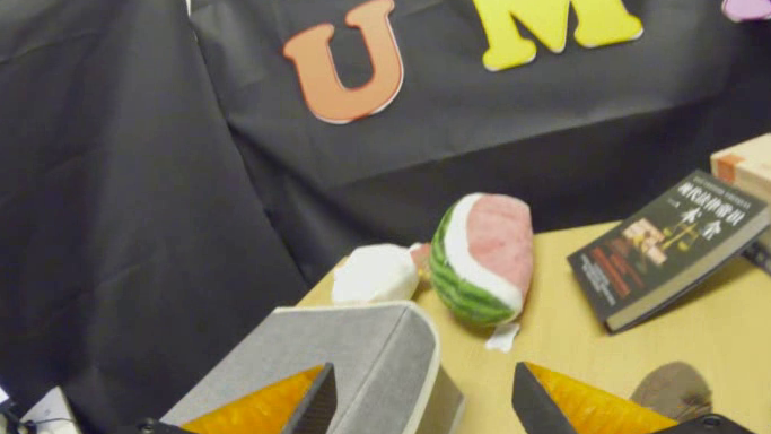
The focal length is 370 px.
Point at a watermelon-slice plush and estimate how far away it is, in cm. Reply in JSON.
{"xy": [482, 249], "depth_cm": 47.4}
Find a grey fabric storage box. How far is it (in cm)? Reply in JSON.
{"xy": [402, 399], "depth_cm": 24.3}
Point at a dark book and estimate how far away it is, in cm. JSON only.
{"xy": [702, 220], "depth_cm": 38.5}
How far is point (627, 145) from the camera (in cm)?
67.1
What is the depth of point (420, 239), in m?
0.913
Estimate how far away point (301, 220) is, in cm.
101.8
